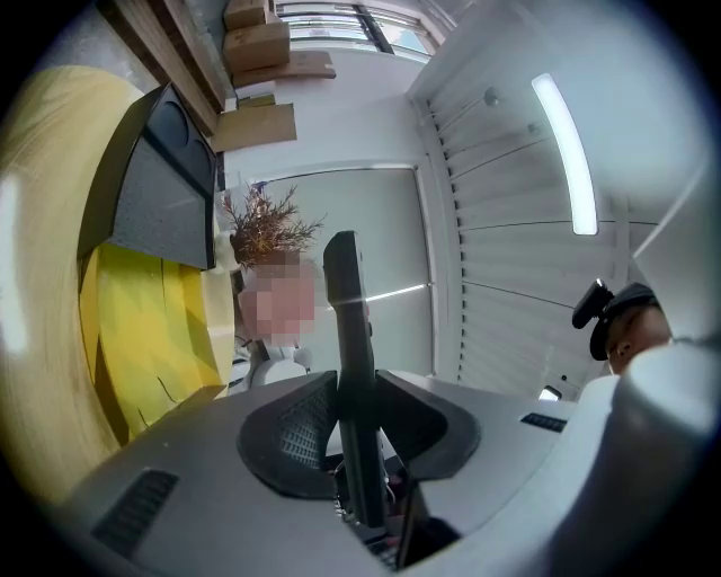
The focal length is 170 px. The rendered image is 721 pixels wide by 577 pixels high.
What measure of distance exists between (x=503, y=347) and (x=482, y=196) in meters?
1.861

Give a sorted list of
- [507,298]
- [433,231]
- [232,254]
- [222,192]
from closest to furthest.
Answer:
[232,254]
[222,192]
[507,298]
[433,231]

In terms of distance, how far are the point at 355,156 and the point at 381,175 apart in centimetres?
43.8

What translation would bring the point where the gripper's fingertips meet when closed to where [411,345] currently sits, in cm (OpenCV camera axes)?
(85.7, 82.8, 246.5)

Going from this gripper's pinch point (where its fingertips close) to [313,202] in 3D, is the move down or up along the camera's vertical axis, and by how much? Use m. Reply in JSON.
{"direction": "up", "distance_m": 1.114}

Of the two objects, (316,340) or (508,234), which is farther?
(316,340)

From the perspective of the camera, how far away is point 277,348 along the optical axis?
1905 millimetres

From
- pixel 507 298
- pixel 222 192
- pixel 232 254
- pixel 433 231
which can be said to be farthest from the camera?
pixel 433 231

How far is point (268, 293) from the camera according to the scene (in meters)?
1.486

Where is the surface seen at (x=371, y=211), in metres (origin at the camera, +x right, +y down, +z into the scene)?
(0.177, -1.013, 2.068)

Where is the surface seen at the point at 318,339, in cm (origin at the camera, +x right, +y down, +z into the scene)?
(-52.3, 66.5, 220.3)

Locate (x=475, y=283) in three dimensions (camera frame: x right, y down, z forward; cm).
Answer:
(159.6, -9.1, 202.9)

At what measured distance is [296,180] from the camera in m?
1.789

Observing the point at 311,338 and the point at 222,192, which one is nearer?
the point at 222,192

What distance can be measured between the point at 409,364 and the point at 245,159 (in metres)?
3.678

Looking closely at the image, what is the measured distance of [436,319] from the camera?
8.064ft

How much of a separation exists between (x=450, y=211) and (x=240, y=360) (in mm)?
2711

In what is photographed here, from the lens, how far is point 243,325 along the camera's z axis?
1314 millimetres

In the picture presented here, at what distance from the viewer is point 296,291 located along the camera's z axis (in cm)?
179.5

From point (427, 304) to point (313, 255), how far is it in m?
1.800

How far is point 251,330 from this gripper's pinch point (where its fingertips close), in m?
1.548

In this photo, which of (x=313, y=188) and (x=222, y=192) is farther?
(x=313, y=188)

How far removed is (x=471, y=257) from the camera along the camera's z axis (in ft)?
6.609

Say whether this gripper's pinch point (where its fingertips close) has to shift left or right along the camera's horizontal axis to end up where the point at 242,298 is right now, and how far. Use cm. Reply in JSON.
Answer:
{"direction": "left", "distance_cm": 96.0}

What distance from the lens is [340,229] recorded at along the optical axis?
203.0 cm

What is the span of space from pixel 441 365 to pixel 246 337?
2.807 metres

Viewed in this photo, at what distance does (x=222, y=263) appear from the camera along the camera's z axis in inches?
12.49
